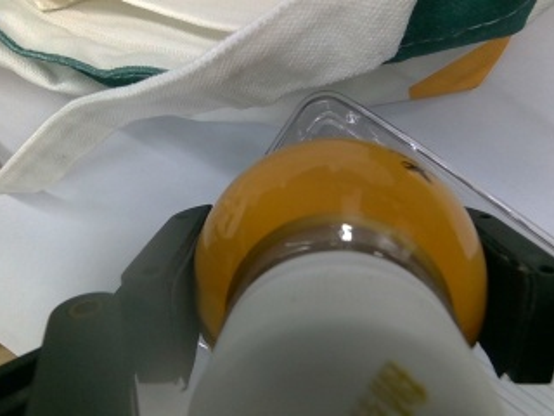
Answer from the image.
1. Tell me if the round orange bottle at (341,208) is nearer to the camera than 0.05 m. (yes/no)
no
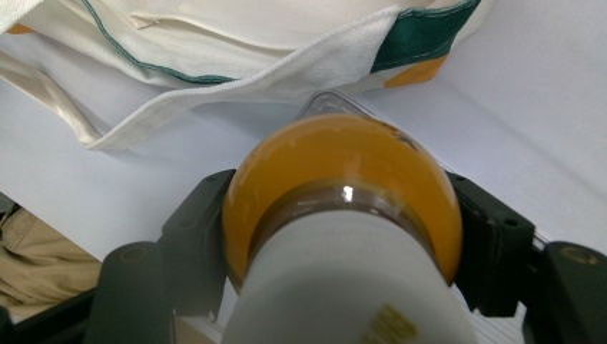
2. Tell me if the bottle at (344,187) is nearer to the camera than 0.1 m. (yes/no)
yes
